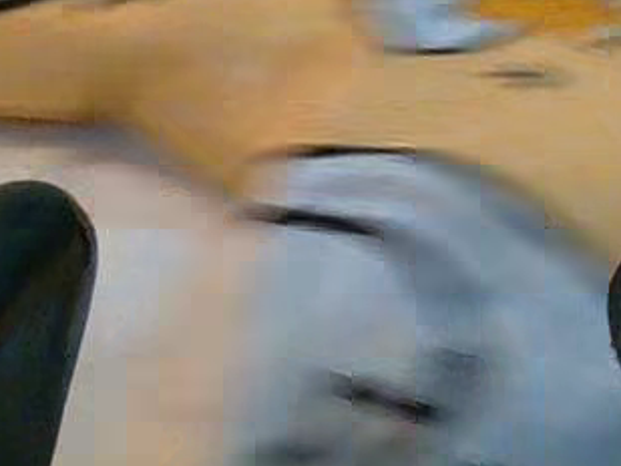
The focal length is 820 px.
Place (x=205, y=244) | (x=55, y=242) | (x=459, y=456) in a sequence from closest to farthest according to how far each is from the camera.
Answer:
(x=55, y=242), (x=459, y=456), (x=205, y=244)

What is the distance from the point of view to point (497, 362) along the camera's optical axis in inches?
8.90

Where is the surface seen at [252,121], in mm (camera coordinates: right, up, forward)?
(-21, 39, 286)

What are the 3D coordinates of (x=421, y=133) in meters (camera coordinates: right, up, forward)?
(0.035, 0.031, 0.261)

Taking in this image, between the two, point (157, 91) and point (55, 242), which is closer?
point (55, 242)

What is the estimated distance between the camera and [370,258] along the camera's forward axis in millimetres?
233

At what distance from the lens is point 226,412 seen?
0.218m

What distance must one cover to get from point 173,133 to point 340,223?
84 millimetres

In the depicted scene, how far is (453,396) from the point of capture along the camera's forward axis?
0.219m

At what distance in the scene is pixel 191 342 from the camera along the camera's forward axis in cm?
23.4

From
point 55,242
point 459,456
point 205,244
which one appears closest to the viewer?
point 55,242

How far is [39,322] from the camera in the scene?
0.083 m

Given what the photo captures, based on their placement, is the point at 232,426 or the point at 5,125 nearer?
the point at 232,426

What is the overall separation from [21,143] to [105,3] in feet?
0.345

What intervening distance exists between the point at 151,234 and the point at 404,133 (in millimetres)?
87

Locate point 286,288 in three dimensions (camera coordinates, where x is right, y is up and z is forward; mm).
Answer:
(-7, -16, 243)

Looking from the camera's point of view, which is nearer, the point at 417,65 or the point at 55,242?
the point at 55,242

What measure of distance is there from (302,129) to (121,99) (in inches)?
2.77

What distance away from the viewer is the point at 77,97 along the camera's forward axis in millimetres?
298

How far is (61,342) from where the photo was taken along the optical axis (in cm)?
9.2

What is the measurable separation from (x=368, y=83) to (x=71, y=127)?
118 millimetres

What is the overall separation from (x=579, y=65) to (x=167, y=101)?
0.518 ft

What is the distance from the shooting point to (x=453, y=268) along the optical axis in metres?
0.232
